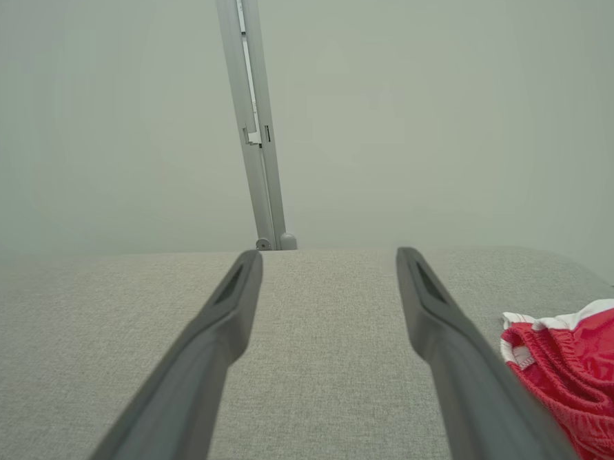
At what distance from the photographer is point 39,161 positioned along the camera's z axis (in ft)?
2.684

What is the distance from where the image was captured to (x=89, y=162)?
0.806 metres

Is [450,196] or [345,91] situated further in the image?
[450,196]

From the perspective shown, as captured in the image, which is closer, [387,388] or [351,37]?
[387,388]

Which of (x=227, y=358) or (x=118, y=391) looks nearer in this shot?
(x=227, y=358)

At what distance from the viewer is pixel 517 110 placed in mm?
666

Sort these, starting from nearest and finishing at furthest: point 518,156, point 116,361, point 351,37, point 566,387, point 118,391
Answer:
point 566,387, point 118,391, point 116,361, point 351,37, point 518,156

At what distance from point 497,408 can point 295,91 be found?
2.372 feet

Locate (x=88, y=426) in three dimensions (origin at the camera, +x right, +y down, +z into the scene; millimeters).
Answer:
(-172, 155, 264)

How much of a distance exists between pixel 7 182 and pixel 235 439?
0.968m

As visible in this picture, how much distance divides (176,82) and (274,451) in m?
0.707

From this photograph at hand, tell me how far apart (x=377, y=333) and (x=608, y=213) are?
0.741 metres

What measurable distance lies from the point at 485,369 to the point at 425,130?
713mm

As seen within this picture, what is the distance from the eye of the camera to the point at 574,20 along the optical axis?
590 millimetres

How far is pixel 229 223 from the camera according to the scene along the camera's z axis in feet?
2.754

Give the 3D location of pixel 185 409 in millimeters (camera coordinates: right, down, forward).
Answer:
(-23, 34, 65)

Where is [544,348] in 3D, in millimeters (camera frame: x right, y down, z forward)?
(187, 93, 258)

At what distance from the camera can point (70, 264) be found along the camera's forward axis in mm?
536

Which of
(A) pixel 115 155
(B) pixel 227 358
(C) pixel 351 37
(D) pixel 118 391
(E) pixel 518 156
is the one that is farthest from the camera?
(A) pixel 115 155

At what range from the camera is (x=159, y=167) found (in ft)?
2.608

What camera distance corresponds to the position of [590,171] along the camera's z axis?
69.6 centimetres

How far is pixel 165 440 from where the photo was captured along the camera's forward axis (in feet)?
0.193

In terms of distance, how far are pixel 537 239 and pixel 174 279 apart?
0.784m
